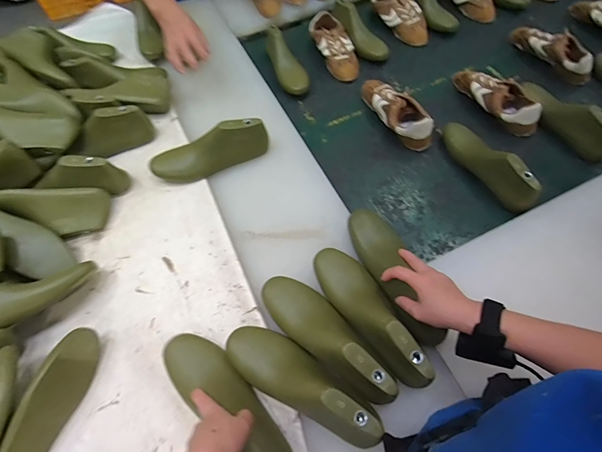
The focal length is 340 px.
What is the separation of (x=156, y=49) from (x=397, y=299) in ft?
2.868

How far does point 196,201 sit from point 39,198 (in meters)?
0.281

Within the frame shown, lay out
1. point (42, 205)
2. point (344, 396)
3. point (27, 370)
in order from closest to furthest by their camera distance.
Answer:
point (344, 396) < point (27, 370) < point (42, 205)

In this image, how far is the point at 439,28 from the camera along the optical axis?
0.971 m

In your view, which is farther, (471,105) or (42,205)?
(471,105)

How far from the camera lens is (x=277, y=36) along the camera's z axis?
0.882 meters

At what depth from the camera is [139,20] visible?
93.1 cm

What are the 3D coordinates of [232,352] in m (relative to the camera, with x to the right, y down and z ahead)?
(-0.104, 0.191, 0.529)

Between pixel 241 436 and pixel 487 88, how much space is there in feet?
2.847

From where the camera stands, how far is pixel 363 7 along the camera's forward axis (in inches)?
40.60

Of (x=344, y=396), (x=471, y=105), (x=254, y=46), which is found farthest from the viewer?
(x=254, y=46)

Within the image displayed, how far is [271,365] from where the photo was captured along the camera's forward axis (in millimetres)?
511

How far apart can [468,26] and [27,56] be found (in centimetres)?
121.6

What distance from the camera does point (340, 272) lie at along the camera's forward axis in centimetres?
56.7

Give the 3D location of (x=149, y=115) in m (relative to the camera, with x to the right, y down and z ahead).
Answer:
(-0.363, -0.267, 0.800)

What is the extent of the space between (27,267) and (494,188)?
91.2 cm

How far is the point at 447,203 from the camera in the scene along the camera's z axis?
71.7cm

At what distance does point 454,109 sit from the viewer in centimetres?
87.6

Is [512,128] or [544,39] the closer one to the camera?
[512,128]

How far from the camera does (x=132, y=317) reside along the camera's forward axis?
23.52 inches

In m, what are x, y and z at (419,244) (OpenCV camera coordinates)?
(0.238, 0.036, 0.672)

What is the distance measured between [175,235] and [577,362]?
0.627 meters
